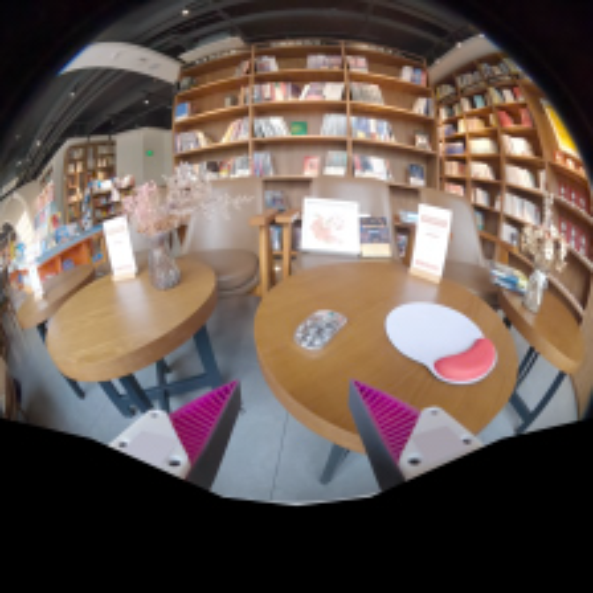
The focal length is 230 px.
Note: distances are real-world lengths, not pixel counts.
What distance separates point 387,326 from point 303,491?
0.584m

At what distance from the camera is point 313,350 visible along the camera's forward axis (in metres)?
0.369

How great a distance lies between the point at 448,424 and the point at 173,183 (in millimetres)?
624

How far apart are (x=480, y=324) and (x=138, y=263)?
3.774 ft

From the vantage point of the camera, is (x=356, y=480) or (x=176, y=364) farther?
(x=176, y=364)

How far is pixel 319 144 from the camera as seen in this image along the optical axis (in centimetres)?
193.7

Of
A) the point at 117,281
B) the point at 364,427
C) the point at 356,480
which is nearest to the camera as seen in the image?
the point at 364,427

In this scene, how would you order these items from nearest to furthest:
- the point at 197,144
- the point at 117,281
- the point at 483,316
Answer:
1. the point at 483,316
2. the point at 117,281
3. the point at 197,144

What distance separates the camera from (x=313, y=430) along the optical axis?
27.5 centimetres

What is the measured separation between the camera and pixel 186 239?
1.245 m

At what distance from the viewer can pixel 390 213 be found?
1152 mm

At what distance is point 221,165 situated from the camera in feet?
6.569

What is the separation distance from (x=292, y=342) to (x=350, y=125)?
2.052 metres

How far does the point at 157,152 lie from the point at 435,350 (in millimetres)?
7386

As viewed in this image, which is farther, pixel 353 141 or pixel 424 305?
pixel 353 141

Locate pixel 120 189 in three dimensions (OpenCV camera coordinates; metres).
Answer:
(-4.156, -2.503, 3.765)

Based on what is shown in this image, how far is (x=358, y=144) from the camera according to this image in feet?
5.941

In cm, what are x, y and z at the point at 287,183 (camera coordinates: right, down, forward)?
(-9.6, -112.9, 216.0)

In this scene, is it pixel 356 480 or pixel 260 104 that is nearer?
pixel 356 480

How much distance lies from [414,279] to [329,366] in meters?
0.446

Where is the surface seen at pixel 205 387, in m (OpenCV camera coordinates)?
(-0.392, 0.395, 0.882)

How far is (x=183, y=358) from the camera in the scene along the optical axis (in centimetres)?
108.8

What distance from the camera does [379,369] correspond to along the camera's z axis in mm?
326
